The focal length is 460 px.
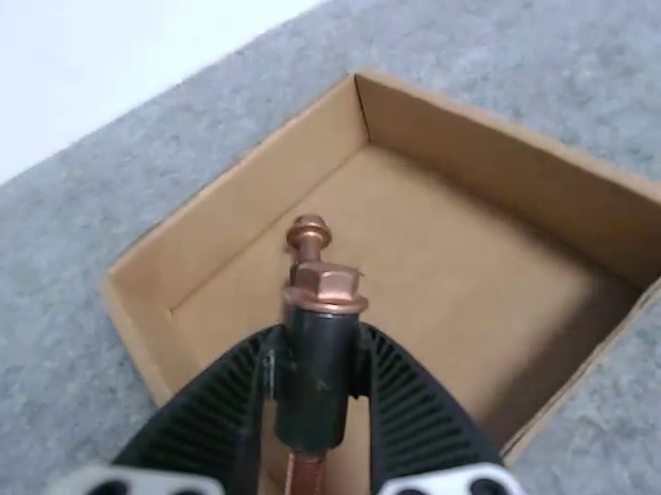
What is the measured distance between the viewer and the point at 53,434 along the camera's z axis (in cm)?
20.3

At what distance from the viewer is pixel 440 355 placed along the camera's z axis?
0.17 meters

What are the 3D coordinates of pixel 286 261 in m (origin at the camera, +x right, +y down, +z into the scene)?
(-0.026, 0.006, 0.218)

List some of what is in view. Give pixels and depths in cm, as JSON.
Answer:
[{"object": "black sleeve", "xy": [314, 356], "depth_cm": 11.0}, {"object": "box floor", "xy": [465, 268], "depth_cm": 18.7}]

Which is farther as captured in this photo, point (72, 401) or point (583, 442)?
point (72, 401)

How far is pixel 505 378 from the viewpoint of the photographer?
0.16 m

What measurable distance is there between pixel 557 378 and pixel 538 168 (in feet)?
0.24

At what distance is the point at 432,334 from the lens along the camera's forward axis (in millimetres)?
175

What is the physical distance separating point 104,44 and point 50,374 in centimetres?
22.4

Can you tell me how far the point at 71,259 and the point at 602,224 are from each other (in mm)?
272

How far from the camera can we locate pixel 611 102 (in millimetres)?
217

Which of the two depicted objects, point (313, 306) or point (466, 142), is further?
point (466, 142)

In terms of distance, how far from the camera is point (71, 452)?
19.5 cm

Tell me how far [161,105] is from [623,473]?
0.35 meters

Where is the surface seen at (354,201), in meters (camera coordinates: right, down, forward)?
(0.006, -0.023, 0.227)

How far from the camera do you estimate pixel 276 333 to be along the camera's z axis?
0.372 ft

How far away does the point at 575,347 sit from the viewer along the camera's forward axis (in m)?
0.16

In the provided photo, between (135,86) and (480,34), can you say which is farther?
(135,86)
